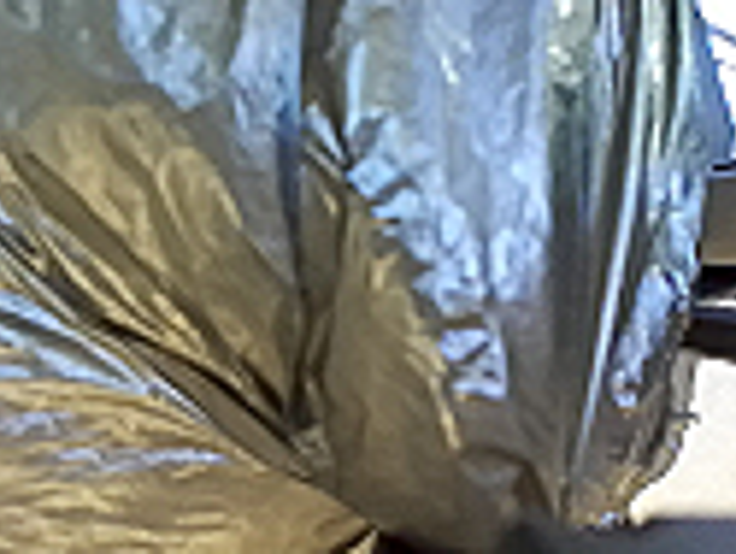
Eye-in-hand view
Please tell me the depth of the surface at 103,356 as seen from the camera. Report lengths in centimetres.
approximately 13.9 cm

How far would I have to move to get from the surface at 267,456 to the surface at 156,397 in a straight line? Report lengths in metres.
approximately 0.034 m

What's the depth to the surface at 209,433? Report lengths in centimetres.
approximately 14.2 cm

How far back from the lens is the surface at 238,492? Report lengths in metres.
approximately 0.146 m

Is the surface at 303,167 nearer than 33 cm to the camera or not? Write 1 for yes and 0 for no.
1

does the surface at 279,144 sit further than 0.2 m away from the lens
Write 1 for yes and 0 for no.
0

